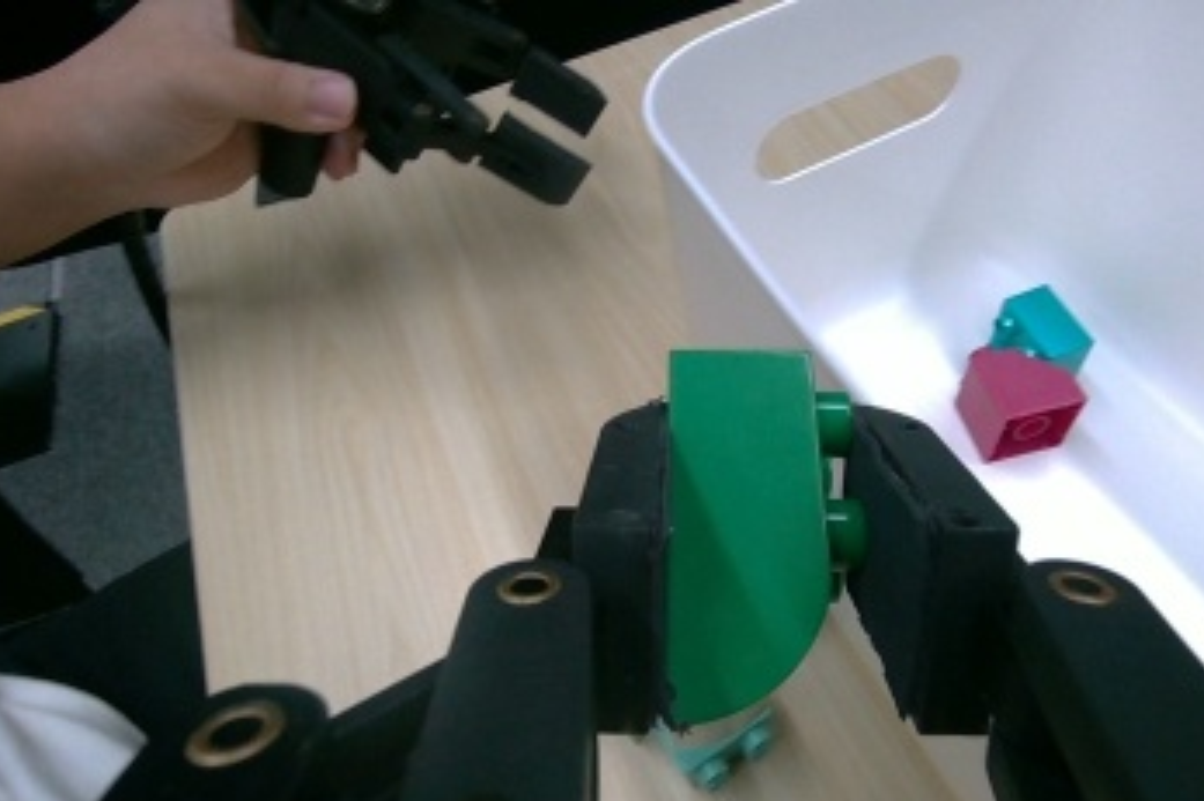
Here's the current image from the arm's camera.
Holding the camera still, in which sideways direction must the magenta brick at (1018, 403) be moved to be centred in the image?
left
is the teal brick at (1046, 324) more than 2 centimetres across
yes
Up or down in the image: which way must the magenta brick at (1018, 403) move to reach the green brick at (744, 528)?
down
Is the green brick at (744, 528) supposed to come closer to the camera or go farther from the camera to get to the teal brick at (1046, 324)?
farther
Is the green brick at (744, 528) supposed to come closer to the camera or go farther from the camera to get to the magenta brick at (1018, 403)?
farther
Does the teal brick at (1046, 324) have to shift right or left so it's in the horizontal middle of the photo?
left
